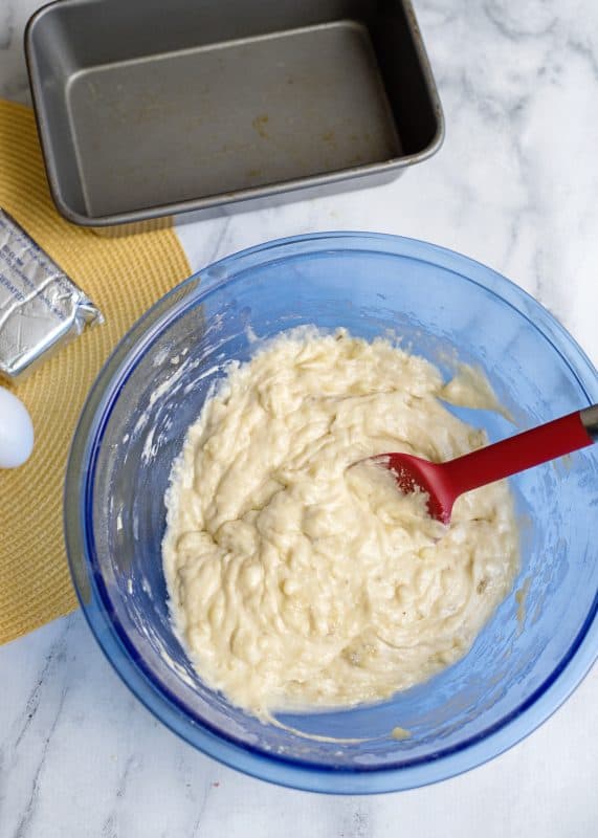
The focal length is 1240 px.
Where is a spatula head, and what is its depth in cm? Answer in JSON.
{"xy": [421, 481], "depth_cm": 58.4}
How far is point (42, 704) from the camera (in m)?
0.626
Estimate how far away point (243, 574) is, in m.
0.585
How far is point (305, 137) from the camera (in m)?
0.696
